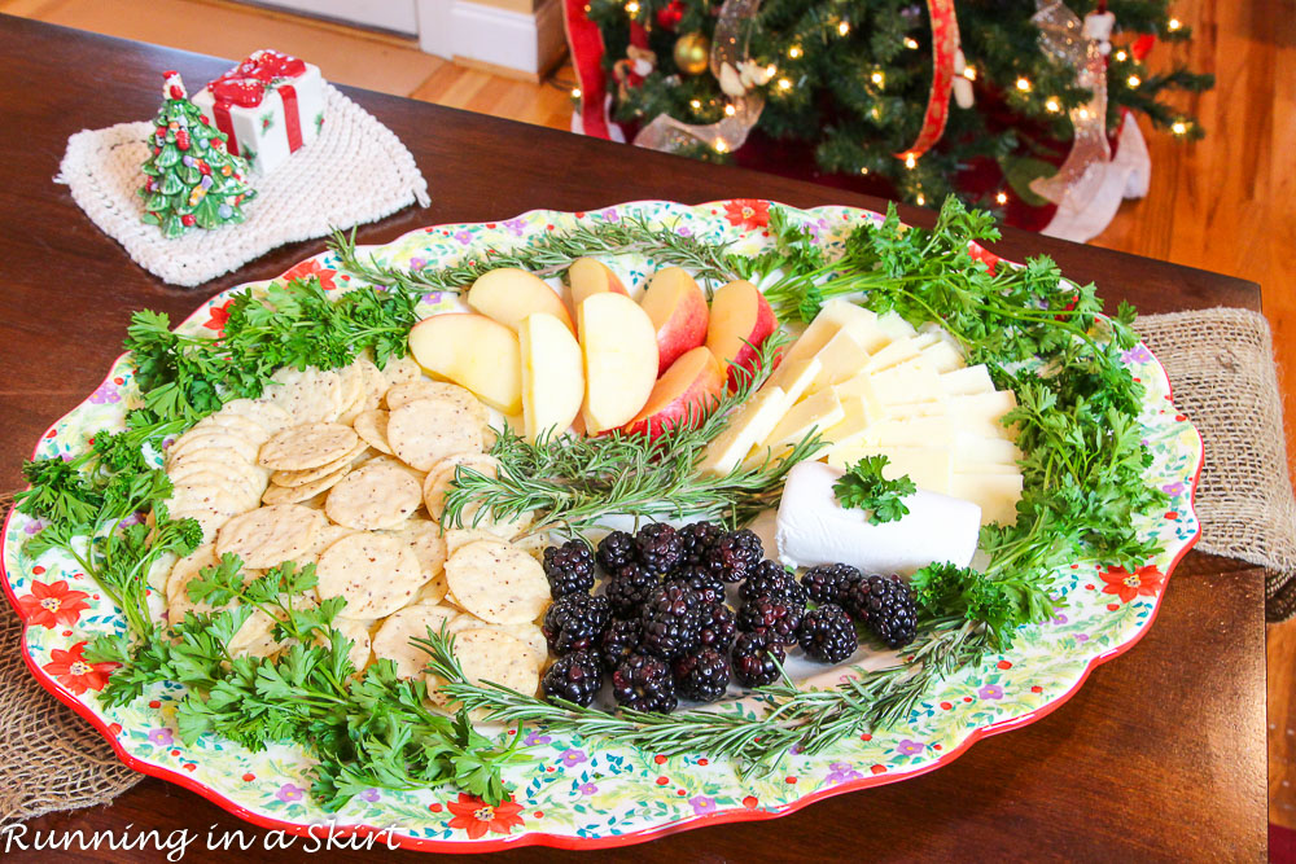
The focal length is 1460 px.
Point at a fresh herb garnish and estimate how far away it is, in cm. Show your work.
Pixel: (626, 474)
Edge pixels: (447, 500), (823, 443)
Span in pixels = sqrt((823 - 447)**2 + (500 - 443)**2) = 380 px
True span ~ 17.1 cm
Distance = focal length * true span / span in pixels = 1460 * 17.1 / 380 = 65.7 cm
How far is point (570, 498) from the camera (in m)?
0.65
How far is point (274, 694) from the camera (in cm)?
54.8
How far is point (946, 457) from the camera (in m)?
0.66
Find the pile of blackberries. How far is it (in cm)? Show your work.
Pixel: (695, 615)
Edge pixels: (542, 626), (915, 608)
Span in pixels = sqrt((915 - 542)**2 + (626 - 608)**2) = 373 px
True span ~ 15.3 cm
Distance = focal length * true span / span in pixels = 1460 * 15.3 / 373 = 59.9 cm
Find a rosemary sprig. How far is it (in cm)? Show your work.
Pixel: (732, 722)
Edge pixels: (441, 691), (985, 652)
Span in pixels = sqrt((985 - 441)**2 + (691 - 652)**2) = 545 px
True span ~ 21.2 cm
Distance = focal length * true span / span in pixels = 1460 * 21.2 / 545 = 56.8 cm
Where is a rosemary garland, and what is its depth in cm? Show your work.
Pixel: (550, 254)
Edge pixels: (340, 266), (725, 246)
Span in pixels = sqrt((725 - 340)**2 + (266 - 246)**2) = 386 px
True span ~ 19.9 cm
Distance = focal length * true span / span in pixels = 1460 * 19.9 / 386 = 75.3 cm
